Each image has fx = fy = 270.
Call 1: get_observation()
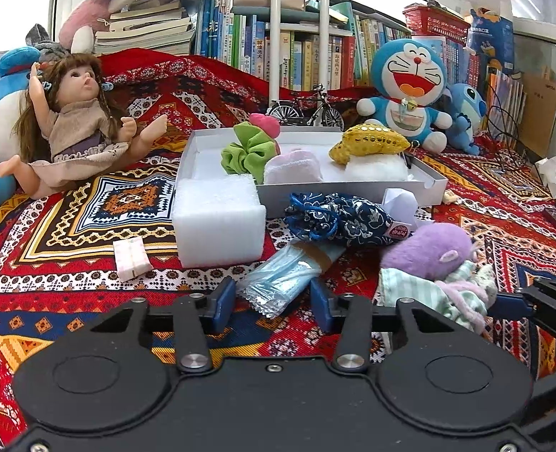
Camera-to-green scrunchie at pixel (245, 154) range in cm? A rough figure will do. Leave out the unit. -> 28
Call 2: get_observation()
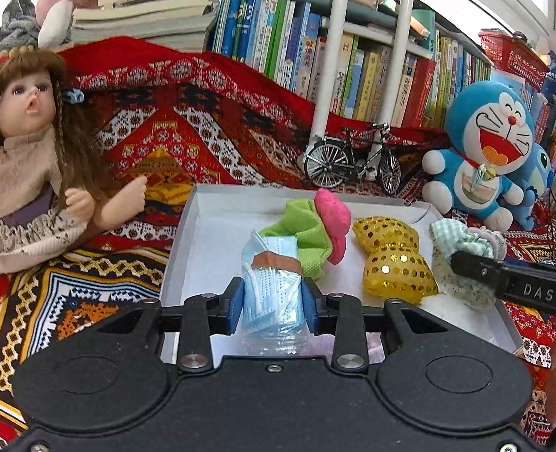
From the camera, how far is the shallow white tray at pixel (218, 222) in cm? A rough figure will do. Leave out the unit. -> 27
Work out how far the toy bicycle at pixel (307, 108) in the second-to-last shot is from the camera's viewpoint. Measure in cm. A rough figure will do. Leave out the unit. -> 51
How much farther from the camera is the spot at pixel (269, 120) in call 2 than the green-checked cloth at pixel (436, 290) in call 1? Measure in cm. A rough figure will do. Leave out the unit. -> 24
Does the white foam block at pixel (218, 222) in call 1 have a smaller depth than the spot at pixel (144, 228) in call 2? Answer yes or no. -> Yes.
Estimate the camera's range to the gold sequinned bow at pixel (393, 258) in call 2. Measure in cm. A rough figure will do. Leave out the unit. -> 21
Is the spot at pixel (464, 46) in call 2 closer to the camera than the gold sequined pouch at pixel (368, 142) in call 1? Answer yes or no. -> No.
